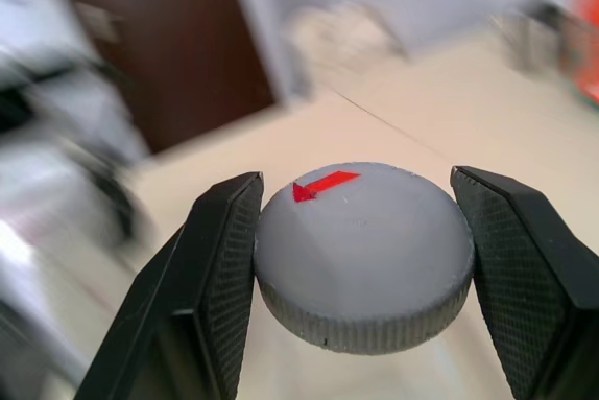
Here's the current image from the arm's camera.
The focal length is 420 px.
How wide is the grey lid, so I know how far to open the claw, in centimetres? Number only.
4.3
